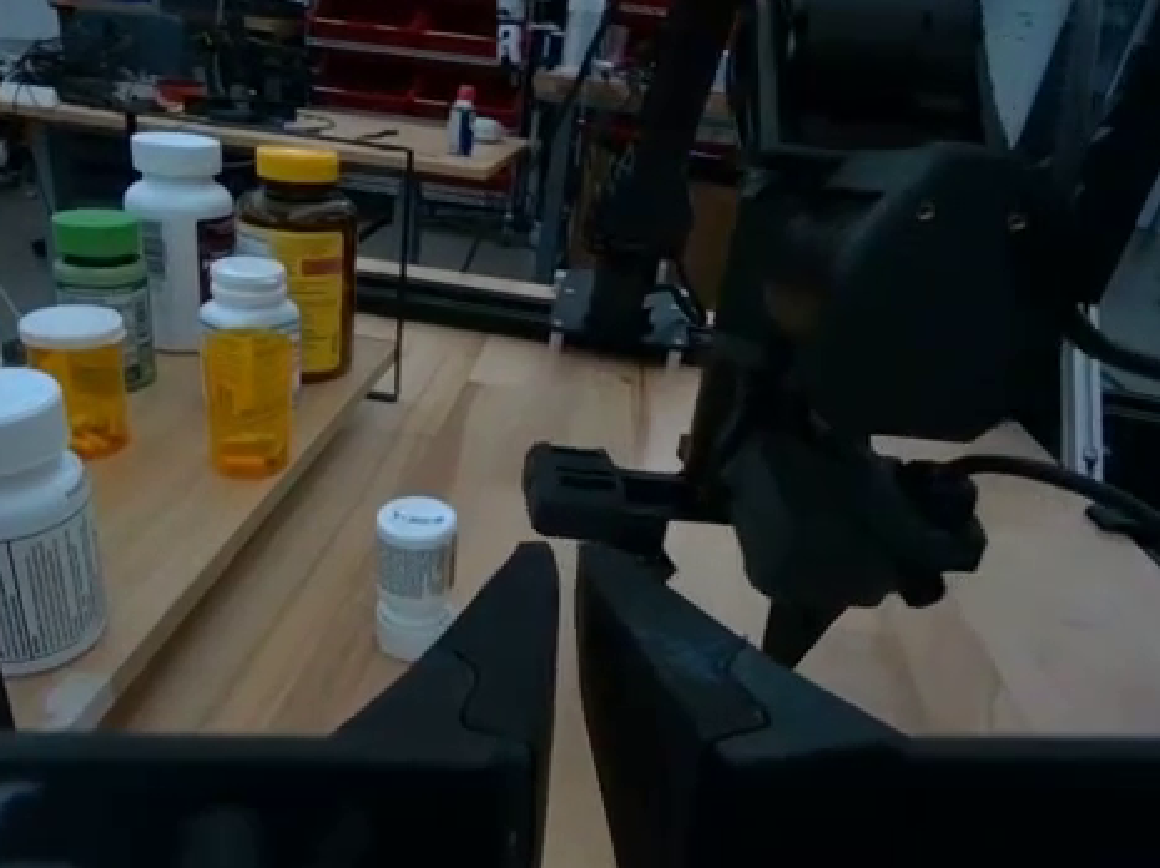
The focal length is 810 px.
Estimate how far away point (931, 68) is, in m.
0.250
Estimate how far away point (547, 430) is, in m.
0.588
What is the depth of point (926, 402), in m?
0.215
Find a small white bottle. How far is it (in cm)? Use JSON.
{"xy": [23, 485], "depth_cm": 24.9}
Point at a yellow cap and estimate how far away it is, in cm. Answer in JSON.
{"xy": [288, 165], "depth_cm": 45.8}
